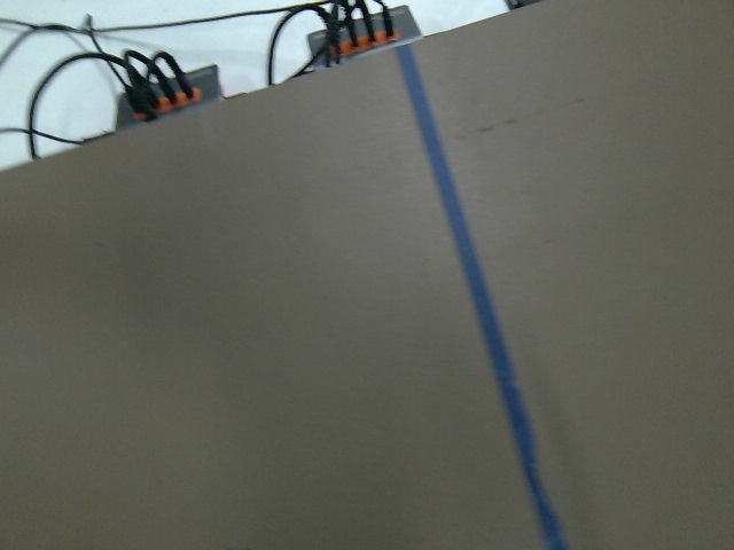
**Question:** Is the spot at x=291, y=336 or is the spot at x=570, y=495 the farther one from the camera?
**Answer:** the spot at x=291, y=336

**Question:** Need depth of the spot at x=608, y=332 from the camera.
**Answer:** 281mm

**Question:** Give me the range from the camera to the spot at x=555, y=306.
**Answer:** 289mm

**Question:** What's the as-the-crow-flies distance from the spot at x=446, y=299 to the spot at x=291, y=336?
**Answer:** 90mm

